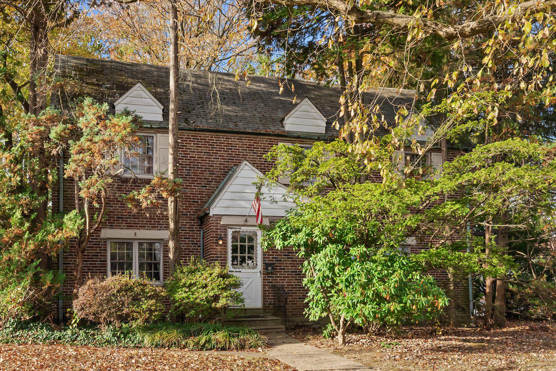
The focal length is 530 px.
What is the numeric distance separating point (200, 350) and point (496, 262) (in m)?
6.79

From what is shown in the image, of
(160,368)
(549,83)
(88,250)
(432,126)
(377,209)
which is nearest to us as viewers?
(549,83)

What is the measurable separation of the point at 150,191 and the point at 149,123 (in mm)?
3115

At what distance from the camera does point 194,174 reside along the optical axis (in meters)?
15.4

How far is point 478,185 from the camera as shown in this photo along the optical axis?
12.6m

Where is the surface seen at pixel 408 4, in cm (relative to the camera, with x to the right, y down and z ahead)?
(338, -470, 1403)

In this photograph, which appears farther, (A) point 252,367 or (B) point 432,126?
(B) point 432,126

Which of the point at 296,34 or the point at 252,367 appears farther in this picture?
the point at 296,34

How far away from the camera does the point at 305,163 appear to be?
1201 cm

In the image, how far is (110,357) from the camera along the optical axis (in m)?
9.78

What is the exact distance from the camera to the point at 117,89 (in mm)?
15716

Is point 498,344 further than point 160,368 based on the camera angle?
Yes

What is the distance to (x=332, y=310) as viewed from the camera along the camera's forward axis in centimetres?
1204

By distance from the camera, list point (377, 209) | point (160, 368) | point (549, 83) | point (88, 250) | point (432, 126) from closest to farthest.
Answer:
point (549, 83), point (160, 368), point (377, 209), point (88, 250), point (432, 126)

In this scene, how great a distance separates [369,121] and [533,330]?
314 inches

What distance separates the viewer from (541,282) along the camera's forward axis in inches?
608

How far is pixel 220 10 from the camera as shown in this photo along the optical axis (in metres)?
7.06

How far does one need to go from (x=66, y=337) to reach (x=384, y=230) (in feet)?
24.2

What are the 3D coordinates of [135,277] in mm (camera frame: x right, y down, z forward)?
(-3354, 2162, 12330)

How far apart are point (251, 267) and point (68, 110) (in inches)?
261

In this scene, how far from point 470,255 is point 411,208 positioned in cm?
459

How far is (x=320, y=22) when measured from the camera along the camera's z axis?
12670mm

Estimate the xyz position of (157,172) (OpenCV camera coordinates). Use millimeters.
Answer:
(-3383, -373, 14777)
